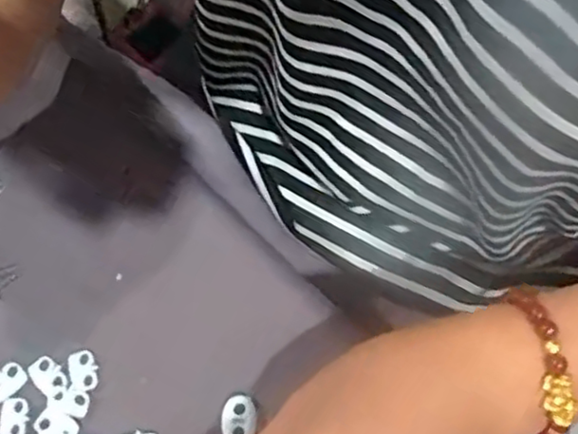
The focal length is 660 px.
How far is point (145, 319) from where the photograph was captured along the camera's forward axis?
315 mm

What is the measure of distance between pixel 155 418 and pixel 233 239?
9.1cm

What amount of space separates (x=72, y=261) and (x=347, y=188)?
6.03 inches

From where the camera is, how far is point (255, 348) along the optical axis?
1.021ft

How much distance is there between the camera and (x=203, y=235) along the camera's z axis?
32.4cm

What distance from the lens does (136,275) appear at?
322 millimetres

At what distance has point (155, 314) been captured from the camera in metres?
0.32

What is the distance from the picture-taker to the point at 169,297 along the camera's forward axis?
317mm

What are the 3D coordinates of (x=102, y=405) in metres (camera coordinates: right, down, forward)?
(-0.084, 0.087, 0.301)

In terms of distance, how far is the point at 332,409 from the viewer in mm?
229

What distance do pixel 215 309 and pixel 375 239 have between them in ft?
0.41

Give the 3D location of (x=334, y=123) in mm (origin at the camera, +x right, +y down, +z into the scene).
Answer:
(25, -47, 349)

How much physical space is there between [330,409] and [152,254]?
13.4 centimetres

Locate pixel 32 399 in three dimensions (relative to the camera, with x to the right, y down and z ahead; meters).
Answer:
(-0.116, 0.084, 0.305)

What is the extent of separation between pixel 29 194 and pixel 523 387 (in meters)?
0.25

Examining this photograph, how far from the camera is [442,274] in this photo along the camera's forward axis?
0.39m

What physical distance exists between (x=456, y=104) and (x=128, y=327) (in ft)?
0.59

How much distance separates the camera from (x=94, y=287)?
323 mm
